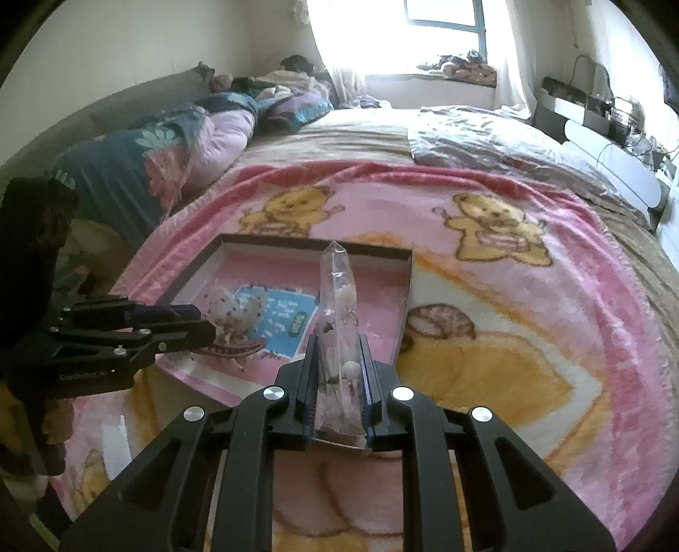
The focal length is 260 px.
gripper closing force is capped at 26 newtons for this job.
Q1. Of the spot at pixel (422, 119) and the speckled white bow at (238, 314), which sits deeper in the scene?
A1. The spot at pixel (422, 119)

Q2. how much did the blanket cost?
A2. i can't tell the price of the blanket from a photo.

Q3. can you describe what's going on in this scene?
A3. a black gripper is holding a clear plastic packet over a shallow open box on a bed, and another dark gripper reaches in from the left. the bed has a pink blanket with cartoon bears on it, with pillows and bedding piled behind. light comes in through a window at the back of the room.

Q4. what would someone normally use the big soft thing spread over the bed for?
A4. it's a blanket, so it's normally used to keep warm in bed.

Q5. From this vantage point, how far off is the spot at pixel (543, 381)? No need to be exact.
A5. About 7 inches

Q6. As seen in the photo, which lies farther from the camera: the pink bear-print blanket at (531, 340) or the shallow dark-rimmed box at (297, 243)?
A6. The shallow dark-rimmed box

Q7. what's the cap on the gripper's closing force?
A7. it's capped at 26 newtons.

